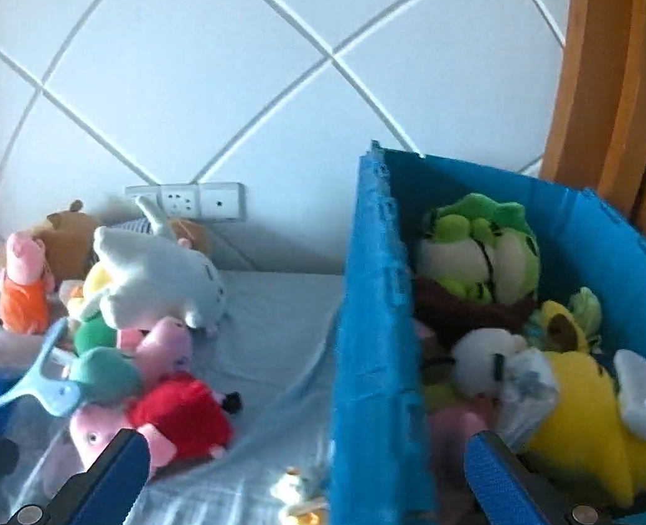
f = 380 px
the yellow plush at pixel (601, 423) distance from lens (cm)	23.8
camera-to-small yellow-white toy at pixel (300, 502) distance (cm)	35.3
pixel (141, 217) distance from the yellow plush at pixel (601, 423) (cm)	84.1
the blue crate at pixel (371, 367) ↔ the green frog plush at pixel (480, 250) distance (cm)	41.5
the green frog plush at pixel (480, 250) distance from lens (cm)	54.6
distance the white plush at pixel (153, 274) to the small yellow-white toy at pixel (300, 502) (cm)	35.5
